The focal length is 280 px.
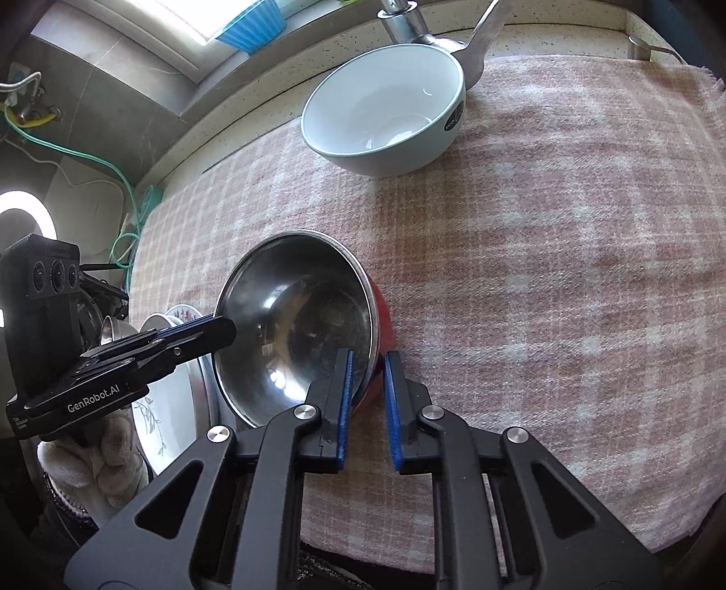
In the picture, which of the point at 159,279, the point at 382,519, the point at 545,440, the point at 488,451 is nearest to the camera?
the point at 488,451

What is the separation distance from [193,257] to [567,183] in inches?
14.70

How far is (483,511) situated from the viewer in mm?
40

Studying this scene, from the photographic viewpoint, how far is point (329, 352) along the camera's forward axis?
0.535 feet

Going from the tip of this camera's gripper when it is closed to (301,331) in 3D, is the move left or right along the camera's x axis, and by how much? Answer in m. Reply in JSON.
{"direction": "left", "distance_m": 0.040}

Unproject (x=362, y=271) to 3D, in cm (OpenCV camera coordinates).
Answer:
(-0.1, -0.7, 12.3)

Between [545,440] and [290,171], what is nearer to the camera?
[545,440]

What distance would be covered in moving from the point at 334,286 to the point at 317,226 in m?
0.069

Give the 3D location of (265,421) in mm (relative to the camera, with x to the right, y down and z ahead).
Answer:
(-55, 75, 137)

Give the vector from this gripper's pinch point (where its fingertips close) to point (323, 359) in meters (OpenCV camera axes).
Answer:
(-0.025, 0.007, 0.034)

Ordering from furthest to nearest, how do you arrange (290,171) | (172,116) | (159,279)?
(172,116) > (159,279) > (290,171)

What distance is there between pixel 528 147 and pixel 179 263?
39.5 cm

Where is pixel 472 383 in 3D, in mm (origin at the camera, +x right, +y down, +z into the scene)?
(61, 55, 143)

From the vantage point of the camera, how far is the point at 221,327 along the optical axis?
149 mm

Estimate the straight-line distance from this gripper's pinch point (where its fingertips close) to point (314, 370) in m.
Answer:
0.049

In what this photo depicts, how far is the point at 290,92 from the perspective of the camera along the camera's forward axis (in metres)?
0.349

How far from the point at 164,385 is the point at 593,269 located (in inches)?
15.32

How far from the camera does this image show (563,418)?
115 mm

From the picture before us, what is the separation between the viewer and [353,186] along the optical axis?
0.205 metres

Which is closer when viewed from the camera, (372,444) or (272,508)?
(272,508)

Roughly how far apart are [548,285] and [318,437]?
0.140 metres

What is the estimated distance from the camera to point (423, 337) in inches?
6.35

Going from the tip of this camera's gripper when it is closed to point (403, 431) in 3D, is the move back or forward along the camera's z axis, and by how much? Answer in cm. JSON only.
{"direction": "back", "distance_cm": 5.8}

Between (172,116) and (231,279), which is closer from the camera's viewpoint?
(231,279)

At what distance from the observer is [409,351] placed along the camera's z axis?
0.534ft

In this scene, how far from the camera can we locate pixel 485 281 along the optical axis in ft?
0.495
